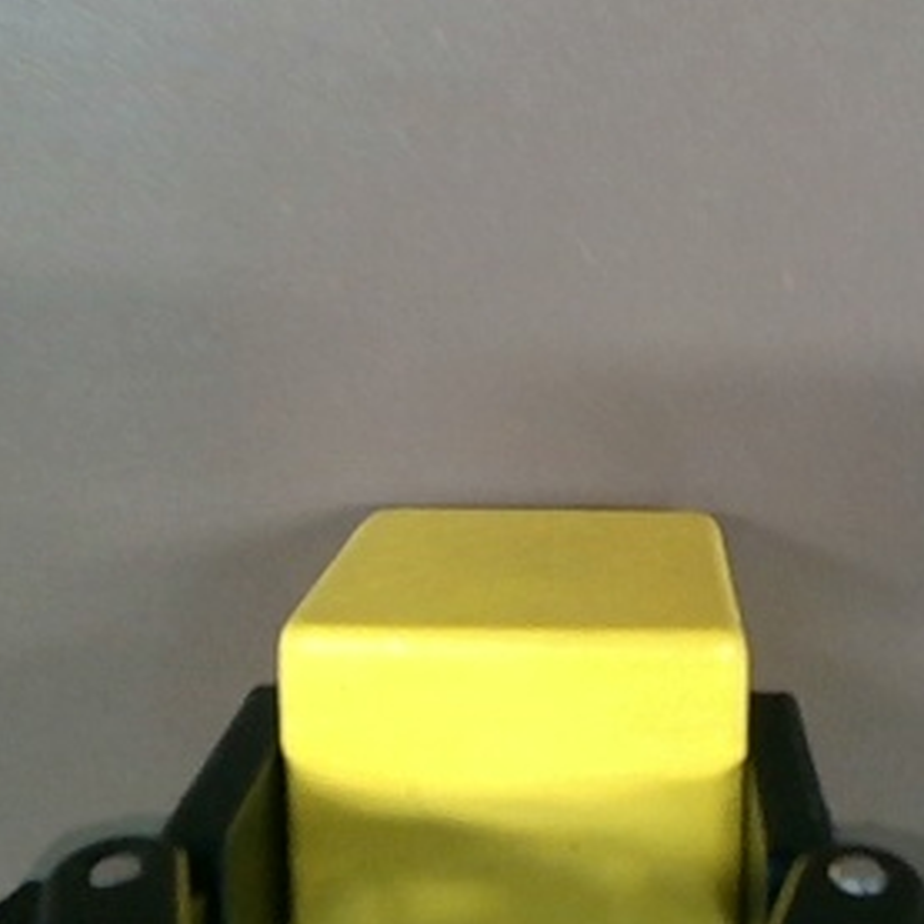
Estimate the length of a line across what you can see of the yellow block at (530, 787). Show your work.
True size: about 4.9 cm
Edges: (288, 787), (742, 787)
Apparent size = 742 - 288 = 454 px
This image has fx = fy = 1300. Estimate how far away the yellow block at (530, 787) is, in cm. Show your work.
Depth = focal length * true size / apparent size = 1300 * 4.9 / 454 = 14.0 cm
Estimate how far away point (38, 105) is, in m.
0.180
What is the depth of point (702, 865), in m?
0.139
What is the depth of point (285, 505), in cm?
18.6
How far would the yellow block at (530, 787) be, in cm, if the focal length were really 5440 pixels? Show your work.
Depth = focal length * true size / apparent size = 5440 * 4.9 / 454 = 58.7 cm
